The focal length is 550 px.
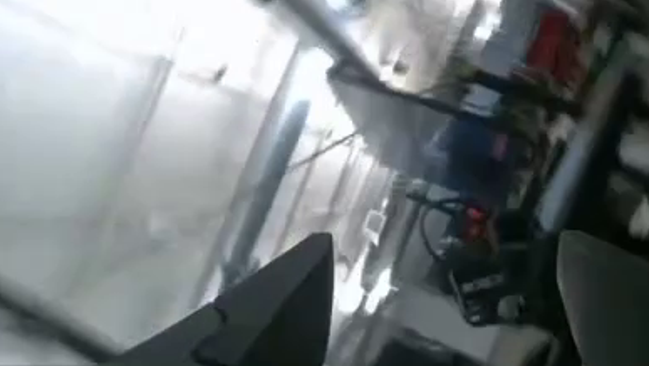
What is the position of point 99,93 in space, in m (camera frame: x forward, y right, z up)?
(2.760, -1.072, 0.438)

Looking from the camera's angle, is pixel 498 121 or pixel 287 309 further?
pixel 498 121

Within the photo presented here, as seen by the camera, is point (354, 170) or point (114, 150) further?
point (354, 170)

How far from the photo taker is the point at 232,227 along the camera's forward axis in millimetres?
4114

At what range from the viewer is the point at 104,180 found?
296.8 centimetres

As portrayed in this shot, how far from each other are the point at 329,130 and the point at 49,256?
2.228 metres

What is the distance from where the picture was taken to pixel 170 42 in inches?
118.64

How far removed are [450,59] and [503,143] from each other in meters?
3.979

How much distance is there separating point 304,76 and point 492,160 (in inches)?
121.12

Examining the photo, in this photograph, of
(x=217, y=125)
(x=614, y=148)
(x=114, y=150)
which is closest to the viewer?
(x=614, y=148)

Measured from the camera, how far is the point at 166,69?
3074 millimetres

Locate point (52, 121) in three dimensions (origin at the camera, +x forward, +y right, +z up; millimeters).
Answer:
(2596, -1206, 280)

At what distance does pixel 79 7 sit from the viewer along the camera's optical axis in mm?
2497

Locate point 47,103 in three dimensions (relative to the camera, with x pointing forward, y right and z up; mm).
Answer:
(2538, -1202, 355)

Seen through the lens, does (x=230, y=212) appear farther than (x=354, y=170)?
No

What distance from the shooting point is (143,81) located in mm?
2955

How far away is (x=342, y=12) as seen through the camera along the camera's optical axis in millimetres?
4205

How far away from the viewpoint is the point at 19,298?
2741mm

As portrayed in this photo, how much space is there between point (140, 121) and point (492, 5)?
3.216 metres

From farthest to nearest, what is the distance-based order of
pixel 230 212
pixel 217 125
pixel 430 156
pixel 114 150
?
pixel 230 212 > pixel 217 125 > pixel 114 150 > pixel 430 156

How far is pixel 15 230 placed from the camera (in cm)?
261.7

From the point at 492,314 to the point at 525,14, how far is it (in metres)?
4.643

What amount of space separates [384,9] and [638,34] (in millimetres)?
2242
